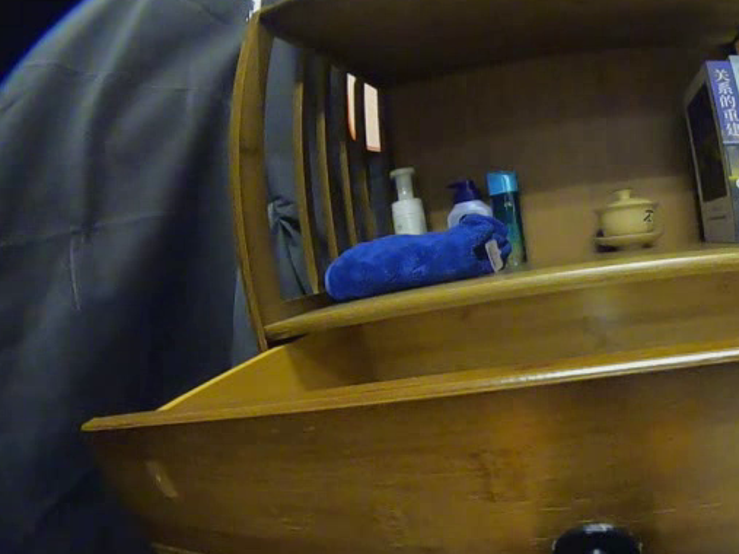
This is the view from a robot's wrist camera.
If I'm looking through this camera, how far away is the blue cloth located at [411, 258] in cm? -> About 49.3 centimetres.
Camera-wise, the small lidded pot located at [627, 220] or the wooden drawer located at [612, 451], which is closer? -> The wooden drawer.
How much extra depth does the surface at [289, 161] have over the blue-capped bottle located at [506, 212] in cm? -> Roughly 73.8 centimetres farther from the camera.
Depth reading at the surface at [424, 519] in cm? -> It's 14.9 centimetres away.
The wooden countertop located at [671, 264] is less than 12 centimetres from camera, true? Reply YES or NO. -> NO
